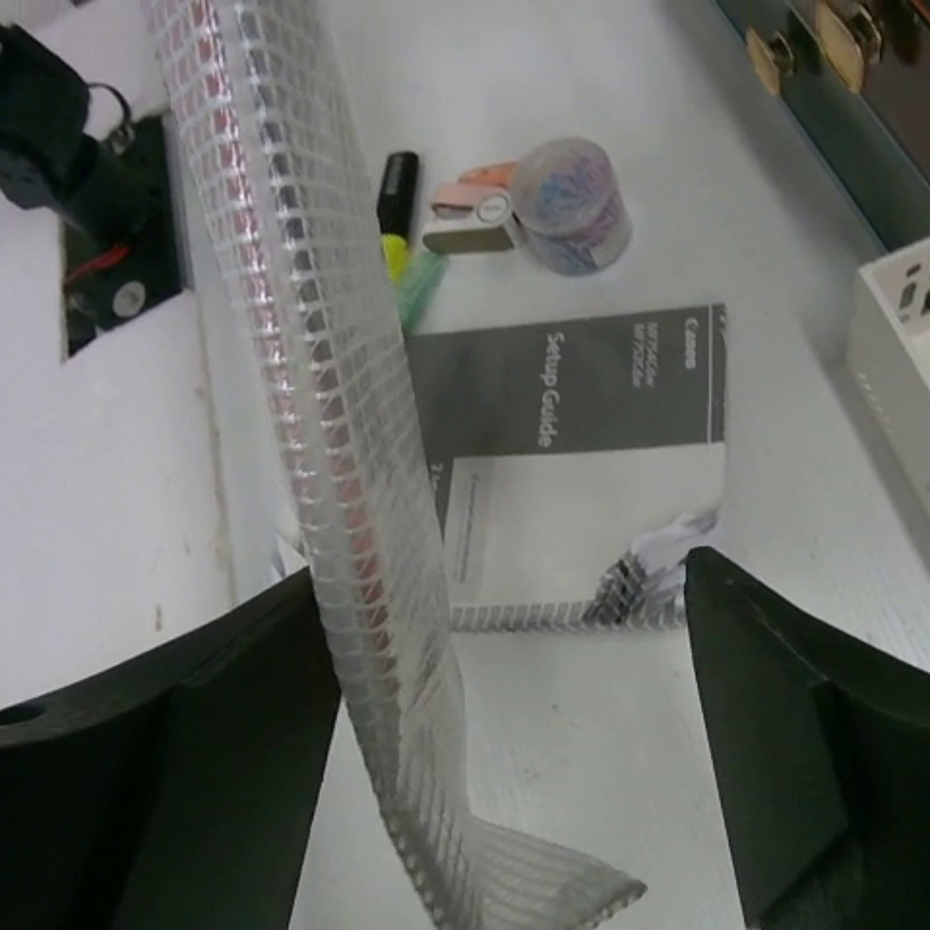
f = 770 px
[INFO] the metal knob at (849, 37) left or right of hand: right
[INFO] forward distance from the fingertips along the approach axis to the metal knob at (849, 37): 24.6 cm
